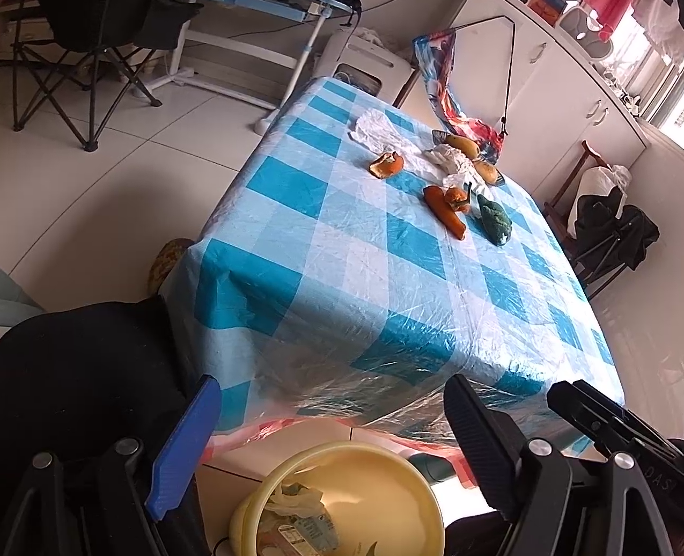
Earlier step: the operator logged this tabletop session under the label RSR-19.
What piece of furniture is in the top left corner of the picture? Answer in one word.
Chair
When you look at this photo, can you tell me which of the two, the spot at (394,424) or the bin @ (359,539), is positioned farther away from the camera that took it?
the bin @ (359,539)
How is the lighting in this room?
Bright, with daylight from a window
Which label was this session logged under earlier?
RSR-19
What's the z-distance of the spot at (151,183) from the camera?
around 767 millimeters
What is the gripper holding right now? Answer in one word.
Nothing
